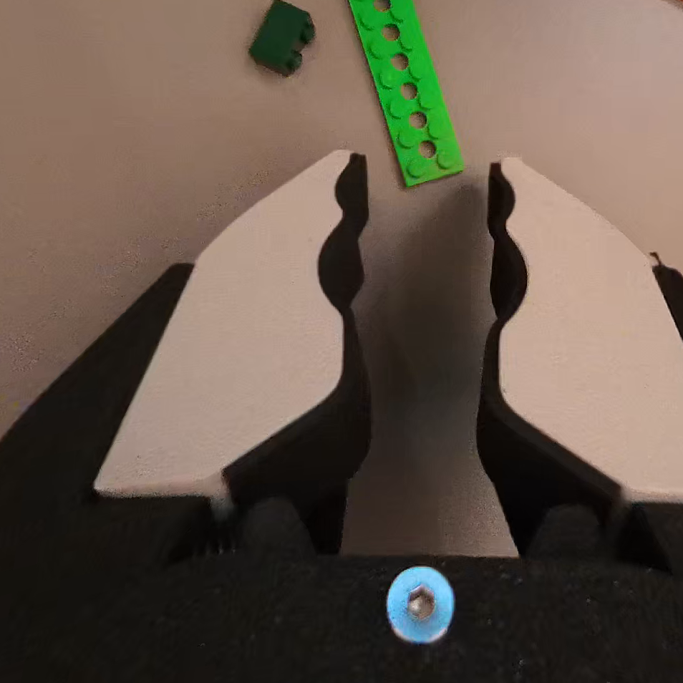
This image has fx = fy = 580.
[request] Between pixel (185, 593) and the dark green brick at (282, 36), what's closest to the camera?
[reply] Pixel (185, 593) is the nearer one.
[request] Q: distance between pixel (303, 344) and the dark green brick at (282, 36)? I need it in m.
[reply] Best guess: 0.092 m.
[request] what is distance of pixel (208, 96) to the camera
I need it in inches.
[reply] Pixel (208, 96) sits about 5.7 in away.
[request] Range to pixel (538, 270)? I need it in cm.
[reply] The camera is 8.8 cm from pixel (538, 270).
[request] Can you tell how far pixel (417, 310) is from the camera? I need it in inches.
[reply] Around 6.0 in.
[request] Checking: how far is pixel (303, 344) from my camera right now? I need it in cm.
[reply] 8.3 cm, roughly.
